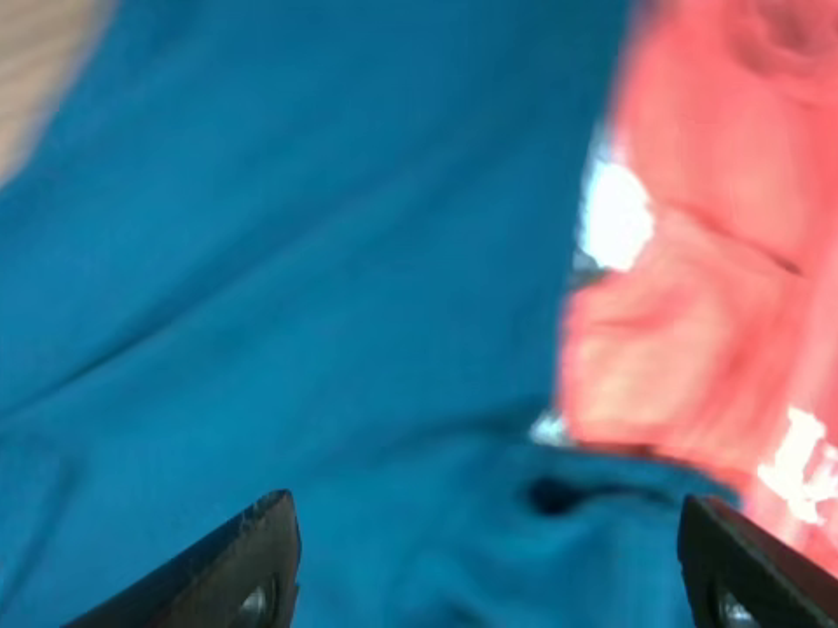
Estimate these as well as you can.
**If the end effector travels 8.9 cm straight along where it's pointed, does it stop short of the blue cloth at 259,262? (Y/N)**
Y

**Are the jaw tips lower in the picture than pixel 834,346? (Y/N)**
Y

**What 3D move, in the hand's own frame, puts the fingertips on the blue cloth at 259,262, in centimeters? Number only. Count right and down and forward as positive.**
[-13.4, 3.2, 21.9]

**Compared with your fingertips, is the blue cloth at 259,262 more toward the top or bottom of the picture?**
top

